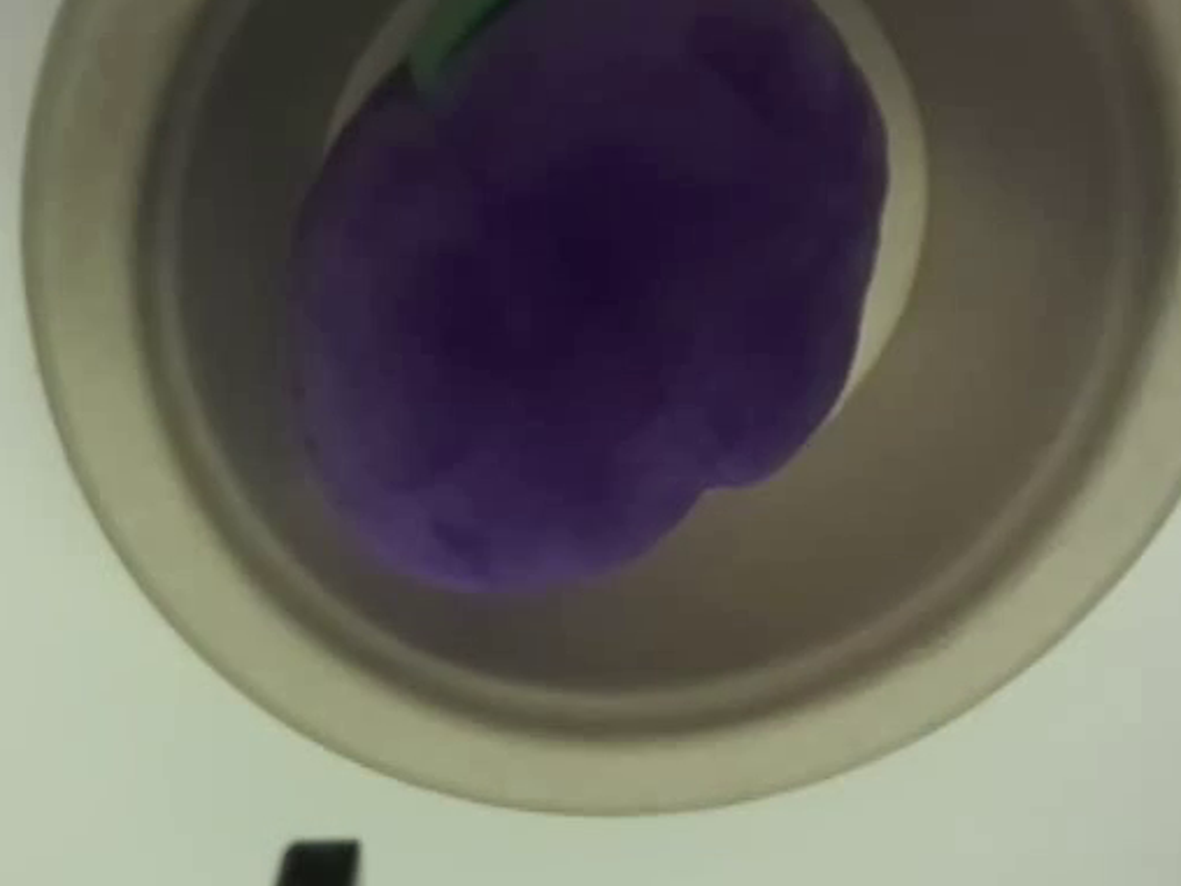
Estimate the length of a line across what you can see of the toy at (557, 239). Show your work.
Actual span ≈ 7.1 cm
Edges: (393, 75), (782, 465)
Span in pixels = √((782 - 393)² + (465 - 75)²) = 551 px
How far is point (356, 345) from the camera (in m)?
0.211
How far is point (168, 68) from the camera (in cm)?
20.0
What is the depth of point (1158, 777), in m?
0.304
